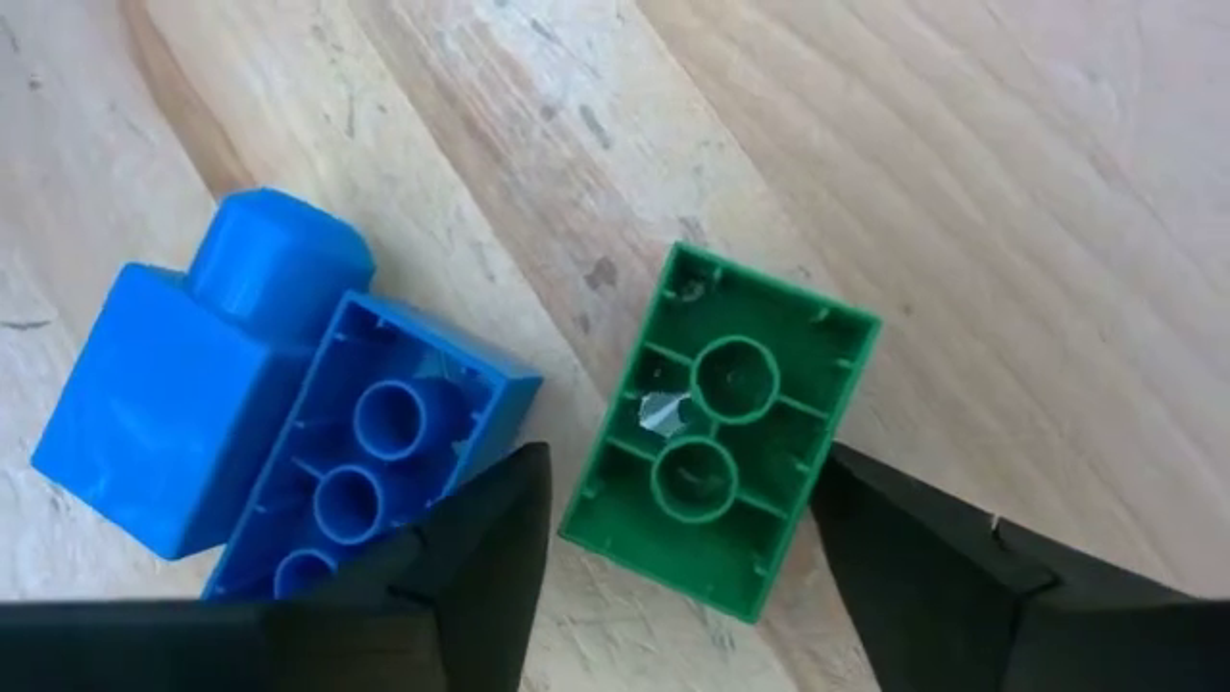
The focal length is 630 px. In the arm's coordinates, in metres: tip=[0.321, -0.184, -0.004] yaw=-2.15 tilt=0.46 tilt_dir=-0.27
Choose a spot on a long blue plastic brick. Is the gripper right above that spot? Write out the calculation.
Long blue plastic brick: pixel (412, 404)
Where the gripper would land: (677, 461)
Offset right in the picture ≈ -0.045 m
Offset up in the picture ≈ 0.011 m
Picture right, in the arm's axes = (cos(yaw), sin(yaw)) = (cos(-2.15), sin(-2.15)) = (-0.547, -0.837)
Picture up, in the arm's axes = (-sin(yaw), cos(yaw)) = (0.837, -0.547)
Move = offset right × picture right + offset up × picture up = -0.045 × (-0.547, -0.837) + 0.011 × (0.837, -0.547) = (0.034, 0.032) m
New position = tip + move = (0.321, -0.184) + (0.034, 0.032) = (0.355, -0.152) m
Distance to move = √(0.034² + 0.032²) = 0.047 m
Lined up (within 0.02 m)? 0.047 ≥ 0.02, so no
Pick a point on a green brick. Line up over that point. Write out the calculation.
Green brick: pixel (754, 346)
Where the gripper would land: (677, 461)
Offset right in the picture ≈ 0.012 m
Offset up in the picture ≈ 0.018 m
Picture right, in the arm's axes = (cos(yaw), sin(yaw)) = (cos(-2.15), sin(-2.15)) = (-0.547, -0.837)
Picture up, in the arm's axes = (-sin(yaw), cos(yaw)) = (0.837, -0.547)
Move = offset right × picture right + offset up × picture up = 0.012 × (-0.547, -0.837) + 0.018 × (0.837, -0.547) = (0.009, -0.020) m
New position = tip + move = (0.321, -0.184) + (0.009, -0.020) = (0.330, -0.204) m
Distance to move = √(0.009² + (-0.020)²) = 0.022 m
Already lined up (within 0.02 m)? 0.022 ≥ 0.02, so no
